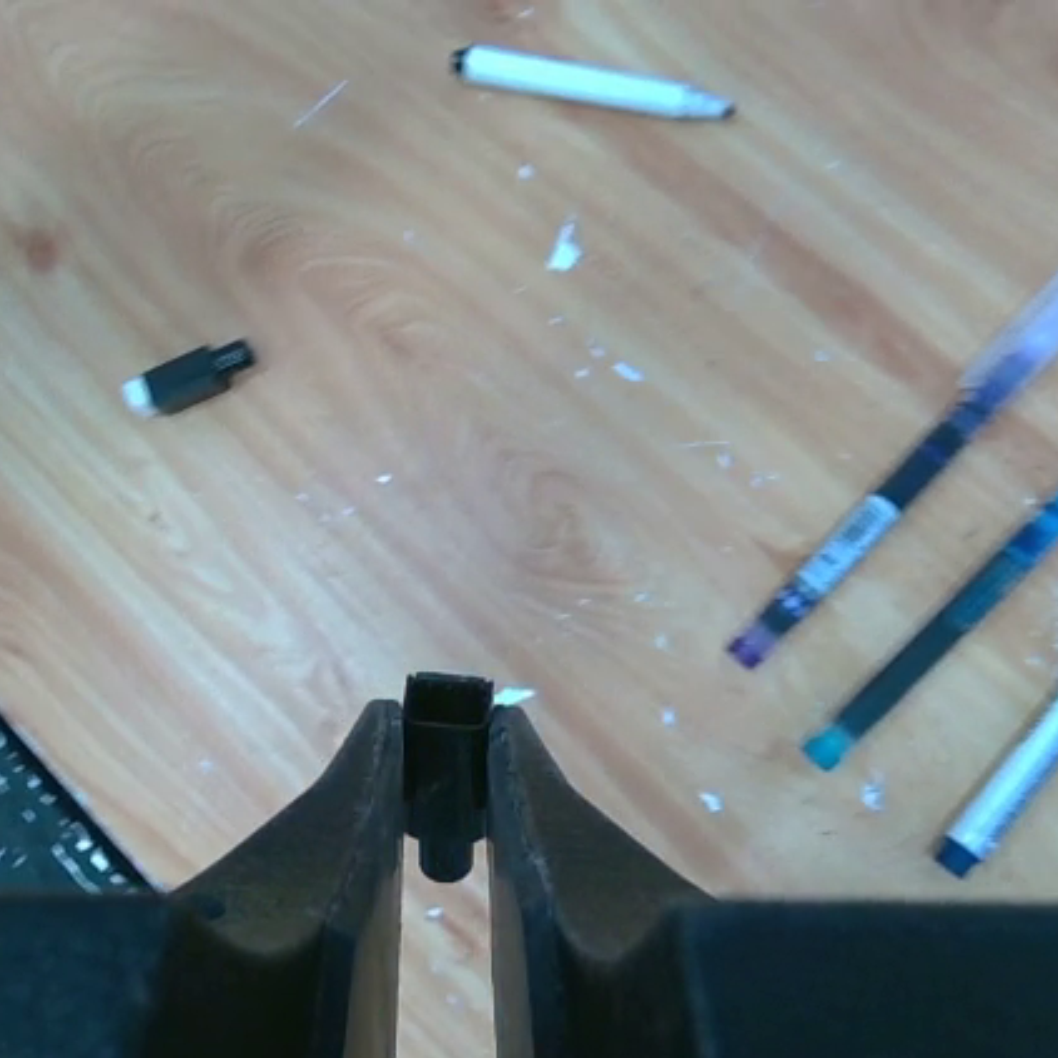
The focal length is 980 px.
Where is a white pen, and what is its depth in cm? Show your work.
Position in the image: (477, 63)
Opposite edges: (452, 60), (733, 108)
Apparent size = √((733 - 452)² + (108 - 60)²) = 285 px
Real size ≈ 8.5 cm
Depth = focal length · real size / apparent size = 980 · 8.5 / 285 = 29.2 cm
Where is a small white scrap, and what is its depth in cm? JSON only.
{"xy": [567, 251], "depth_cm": 29.1}
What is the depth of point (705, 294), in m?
0.283
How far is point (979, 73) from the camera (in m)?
0.274
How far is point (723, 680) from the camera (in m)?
0.274
